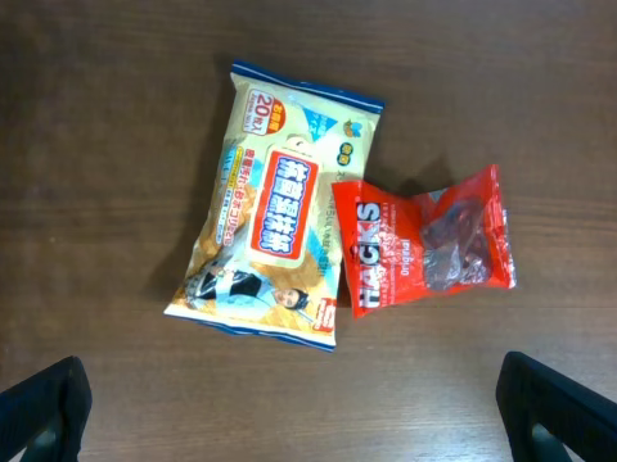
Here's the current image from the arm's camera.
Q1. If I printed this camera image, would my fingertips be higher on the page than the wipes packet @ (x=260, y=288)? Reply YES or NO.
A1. NO

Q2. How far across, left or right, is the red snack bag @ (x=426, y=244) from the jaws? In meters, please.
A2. Right by 0.107 m

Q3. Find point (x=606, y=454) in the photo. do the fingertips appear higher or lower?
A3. Higher

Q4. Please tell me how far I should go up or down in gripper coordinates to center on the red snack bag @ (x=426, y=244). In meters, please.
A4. Down by 0.088 m

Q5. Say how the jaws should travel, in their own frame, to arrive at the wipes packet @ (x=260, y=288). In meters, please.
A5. Left by 0.028 m, then down by 0.108 m, then forward by 0.199 m

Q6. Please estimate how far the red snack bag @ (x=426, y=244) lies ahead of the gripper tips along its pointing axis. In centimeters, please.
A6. ~23.4 cm

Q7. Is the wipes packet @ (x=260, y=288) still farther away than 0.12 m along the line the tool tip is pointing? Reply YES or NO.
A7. YES

